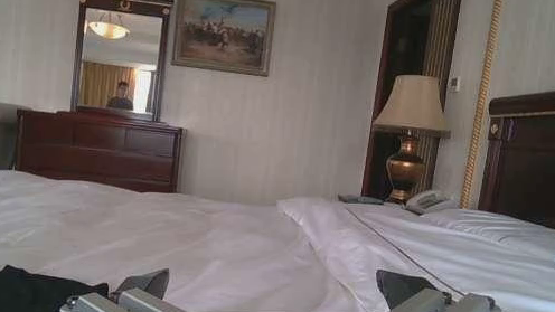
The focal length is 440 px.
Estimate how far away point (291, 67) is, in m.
3.708
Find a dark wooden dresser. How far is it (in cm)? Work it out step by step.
Pixel: (118, 151)
Edge pixels: (18, 138), (178, 160)
Apparent span = √((178 − 18)² + (160 − 138)²) = 162 px
Physical span ≈ 114.0 cm
Distance = focal length × physical span ÷ apparent span = 440 × 114.0 ÷ 162 = 309.6 cm
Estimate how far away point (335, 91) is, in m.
3.760
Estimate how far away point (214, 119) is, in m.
3.694
